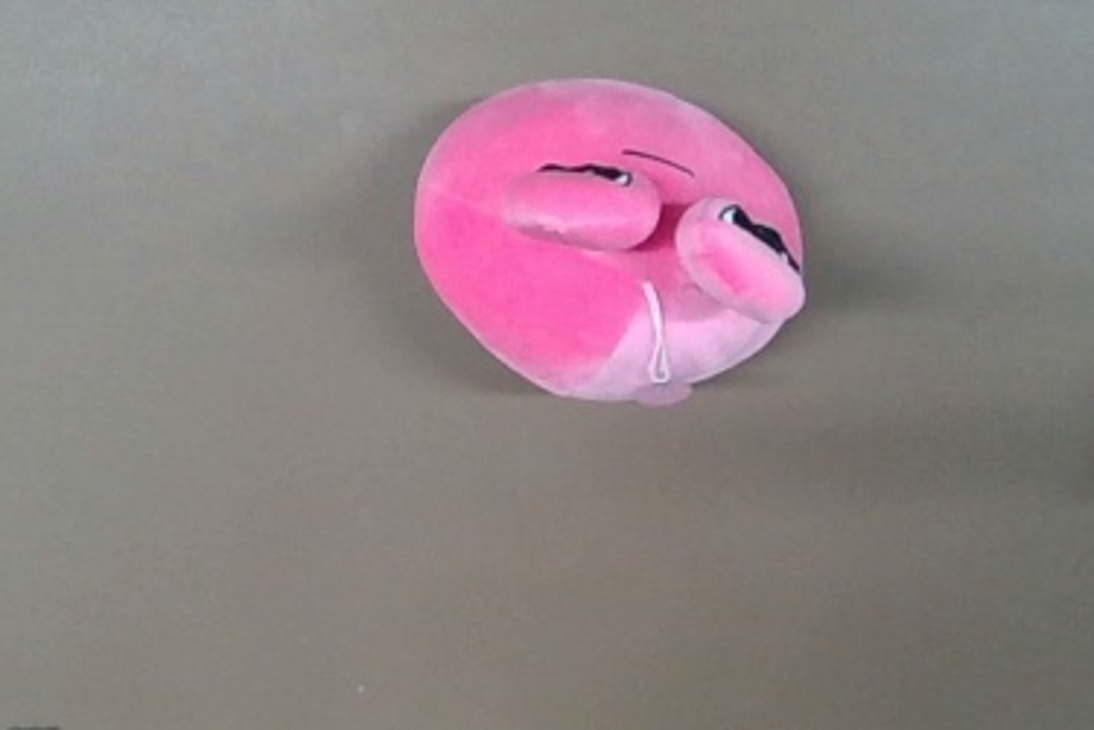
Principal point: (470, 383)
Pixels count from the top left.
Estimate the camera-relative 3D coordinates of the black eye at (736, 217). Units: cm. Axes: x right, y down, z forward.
10.8, -6.7, 45.5
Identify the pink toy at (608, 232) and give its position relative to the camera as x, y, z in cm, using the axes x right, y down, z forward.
5.3, -5.8, 43.2
